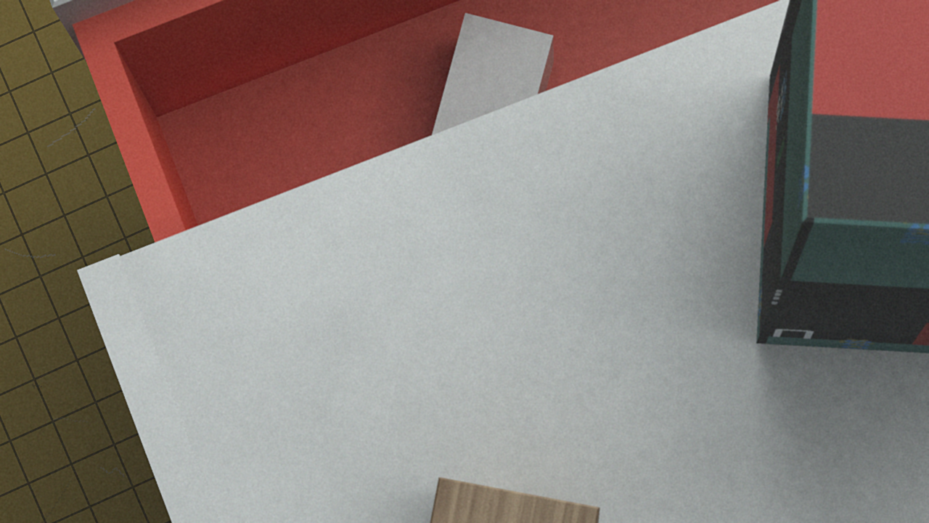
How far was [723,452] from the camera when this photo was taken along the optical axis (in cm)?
85.6

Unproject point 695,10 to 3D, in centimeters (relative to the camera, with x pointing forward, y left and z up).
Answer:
(100.7, -6.3, 6.8)

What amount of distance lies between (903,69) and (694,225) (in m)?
0.177

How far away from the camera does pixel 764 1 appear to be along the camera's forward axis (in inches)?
39.62

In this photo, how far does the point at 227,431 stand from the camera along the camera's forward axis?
33.86 inches

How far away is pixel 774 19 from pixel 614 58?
0.451 feet

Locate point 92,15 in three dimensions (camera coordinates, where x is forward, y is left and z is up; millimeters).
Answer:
(911, 92, 61)

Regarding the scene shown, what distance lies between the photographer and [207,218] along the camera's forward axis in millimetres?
1002

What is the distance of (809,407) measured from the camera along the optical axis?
85.7 centimetres

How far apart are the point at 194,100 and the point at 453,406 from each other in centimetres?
17.9

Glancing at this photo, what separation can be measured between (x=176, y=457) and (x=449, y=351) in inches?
2.68

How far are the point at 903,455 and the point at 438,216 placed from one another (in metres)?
0.122

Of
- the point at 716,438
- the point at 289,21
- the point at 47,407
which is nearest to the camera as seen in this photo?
the point at 716,438

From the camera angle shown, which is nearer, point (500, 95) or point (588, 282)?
point (588, 282)

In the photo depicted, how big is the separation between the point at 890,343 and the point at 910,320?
1.54 inches

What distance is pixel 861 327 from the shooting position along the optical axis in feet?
2.696

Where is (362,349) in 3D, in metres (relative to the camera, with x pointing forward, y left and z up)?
(0.862, 0.024, -0.021)

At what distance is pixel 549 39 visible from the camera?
97.3cm

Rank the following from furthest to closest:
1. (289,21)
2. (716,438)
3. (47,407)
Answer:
(47,407), (289,21), (716,438)

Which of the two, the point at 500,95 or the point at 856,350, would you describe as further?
the point at 500,95

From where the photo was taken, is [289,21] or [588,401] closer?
[588,401]

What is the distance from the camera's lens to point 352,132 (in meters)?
1.004

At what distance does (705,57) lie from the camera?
871 mm
